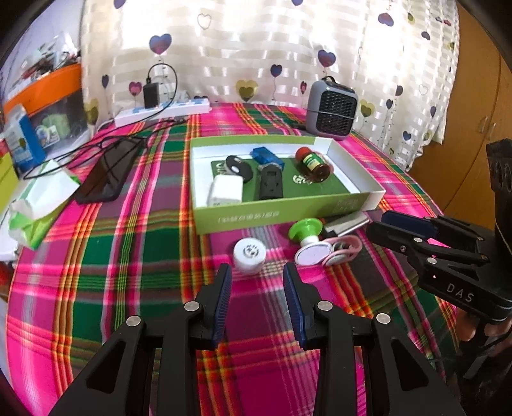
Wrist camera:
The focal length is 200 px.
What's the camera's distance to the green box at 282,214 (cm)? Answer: 19.5 centimeters
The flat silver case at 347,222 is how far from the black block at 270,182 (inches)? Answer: 3.9 inches
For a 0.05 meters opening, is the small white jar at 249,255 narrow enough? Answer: yes
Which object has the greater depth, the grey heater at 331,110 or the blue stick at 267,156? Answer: the grey heater
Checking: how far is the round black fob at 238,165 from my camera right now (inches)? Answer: 9.4 inches
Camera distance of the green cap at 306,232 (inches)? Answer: 6.8 inches
